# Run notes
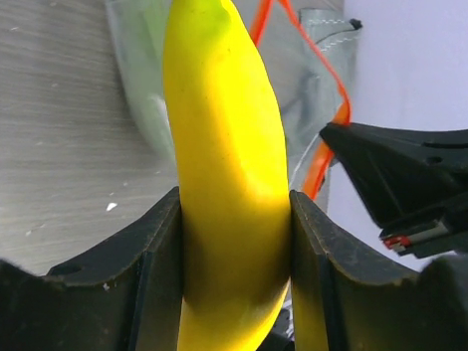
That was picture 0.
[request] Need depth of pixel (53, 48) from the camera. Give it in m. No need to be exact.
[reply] 0.34 m.
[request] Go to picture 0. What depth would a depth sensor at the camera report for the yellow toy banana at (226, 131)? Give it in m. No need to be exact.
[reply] 0.10 m.
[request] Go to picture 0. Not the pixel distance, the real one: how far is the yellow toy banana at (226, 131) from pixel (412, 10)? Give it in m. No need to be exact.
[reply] 0.80 m.
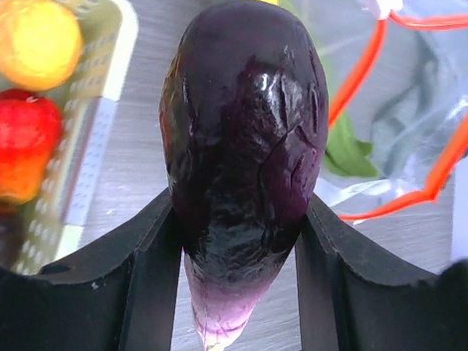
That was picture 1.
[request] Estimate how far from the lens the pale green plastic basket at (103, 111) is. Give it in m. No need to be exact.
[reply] 0.24 m.
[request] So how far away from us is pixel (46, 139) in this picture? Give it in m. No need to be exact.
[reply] 0.25 m.
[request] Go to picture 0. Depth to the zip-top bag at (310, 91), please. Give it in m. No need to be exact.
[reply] 0.66 m.
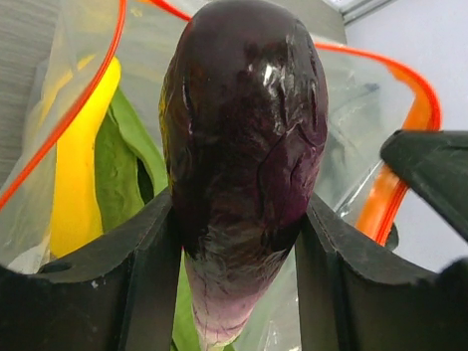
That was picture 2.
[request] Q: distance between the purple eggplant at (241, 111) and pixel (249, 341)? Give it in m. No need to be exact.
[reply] 0.36 m.
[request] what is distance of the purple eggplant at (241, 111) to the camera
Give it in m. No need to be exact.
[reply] 0.08 m.
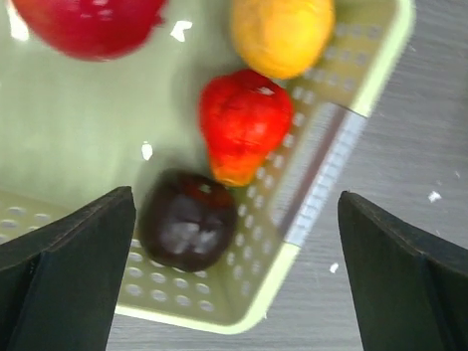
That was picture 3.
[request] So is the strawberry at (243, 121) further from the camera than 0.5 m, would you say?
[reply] Nope.
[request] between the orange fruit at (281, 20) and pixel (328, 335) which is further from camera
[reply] Pixel (328, 335).
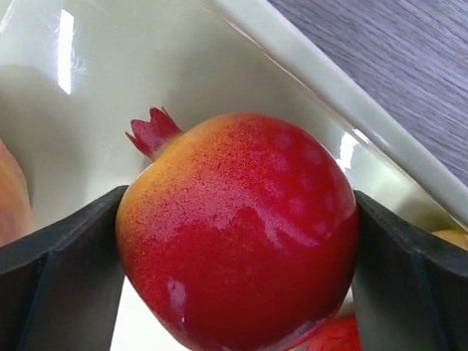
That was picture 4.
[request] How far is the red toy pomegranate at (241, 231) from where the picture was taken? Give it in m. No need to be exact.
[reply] 0.10 m.
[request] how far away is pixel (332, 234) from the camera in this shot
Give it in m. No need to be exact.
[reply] 0.10 m.
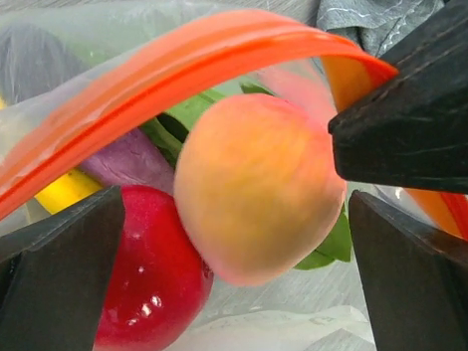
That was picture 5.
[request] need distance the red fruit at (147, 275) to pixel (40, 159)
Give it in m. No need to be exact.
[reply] 0.10 m.
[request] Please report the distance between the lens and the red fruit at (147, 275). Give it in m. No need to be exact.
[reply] 0.16 m.
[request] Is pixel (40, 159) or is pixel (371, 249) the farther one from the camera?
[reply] Pixel (371, 249).
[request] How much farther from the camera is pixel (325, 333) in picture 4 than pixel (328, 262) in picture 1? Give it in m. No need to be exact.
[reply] 0.10 m.
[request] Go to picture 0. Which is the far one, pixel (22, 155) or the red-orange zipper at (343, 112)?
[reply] Pixel (22, 155).
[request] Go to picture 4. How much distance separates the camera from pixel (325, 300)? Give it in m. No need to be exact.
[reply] 0.10 m.
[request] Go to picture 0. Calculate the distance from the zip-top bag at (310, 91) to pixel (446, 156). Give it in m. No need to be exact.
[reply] 0.45 m.
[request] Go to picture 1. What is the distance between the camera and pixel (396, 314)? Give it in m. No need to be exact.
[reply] 0.05 m.
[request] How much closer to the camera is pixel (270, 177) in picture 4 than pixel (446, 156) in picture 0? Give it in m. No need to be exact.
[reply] 0.13 m.
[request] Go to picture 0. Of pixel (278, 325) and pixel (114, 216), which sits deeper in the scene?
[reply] Pixel (278, 325).
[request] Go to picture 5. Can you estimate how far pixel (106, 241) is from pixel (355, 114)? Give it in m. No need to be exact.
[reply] 0.10 m.
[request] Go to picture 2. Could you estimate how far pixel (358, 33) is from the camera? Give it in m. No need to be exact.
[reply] 0.77 m.
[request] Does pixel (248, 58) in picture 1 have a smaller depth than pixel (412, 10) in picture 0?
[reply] Yep.
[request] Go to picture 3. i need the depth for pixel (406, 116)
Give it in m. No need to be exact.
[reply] 0.30 m.
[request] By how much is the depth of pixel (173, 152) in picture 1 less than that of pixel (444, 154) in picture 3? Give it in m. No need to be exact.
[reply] 0.23 m.
